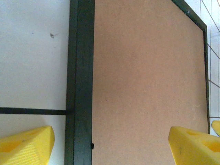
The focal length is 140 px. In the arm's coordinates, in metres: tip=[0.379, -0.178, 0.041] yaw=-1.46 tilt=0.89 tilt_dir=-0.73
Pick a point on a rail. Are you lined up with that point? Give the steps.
Rail: pixel (80, 68)
Going straight down, the gripper lands at: (93, 127)
Gap right in the picture ≈ -0.013 m
Gap up in the picture ≈ 0.046 m
Picture right, in the arm's axes = (cos(yaw), sin(yaw)) = (cos(-1.46), sin(-1.46)) = (0.111, -0.994)
Picture up, in the arm's axes = (-sin(yaw), cos(yaw)) = (0.994, 0.111)
Move = gap right × picture right + gap up × picture up = -0.013 × (0.111, -0.994) + 0.046 × (0.994, 0.111) = (0.044, 0.018) m
New position = tip + move = (0.379, -0.178) + (0.044, 0.018) = (0.423, -0.160) m
Distance to move = √(0.044² + 0.018²) = 0.048 m
Lined up (within 0.02 m)? 0.048 ≥ 0.02, so no
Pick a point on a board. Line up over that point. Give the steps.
Board: pixel (147, 76)
Going straight down, the gripper lands at: (93, 127)
Gap right in the picture ≈ 0.086 m
Gap up in the picture ≈ 0.050 m
Picture right, in the arm's axes = (cos(yaw), sin(yaw)) = (cos(-1.46), sin(-1.46)) = (0.111, -0.994)
Picture up, in the arm's axes = (-sin(yaw), cos(yaw)) = (0.994, 0.111)
Move = gap right × picture right + gap up × picture up = 0.086 × (0.111, -0.994) + 0.050 × (0.994, 0.111) = (0.059, -0.080) m
New position = tip + move = (0.379, -0.178) + (0.059, -0.080) = (0.438, -0.258) m
Distance to move = √(0.059² + (-0.080)²) = 0.099 m
Lined up already (within 0.02 m)? 0.099 ≥ 0.02, so no
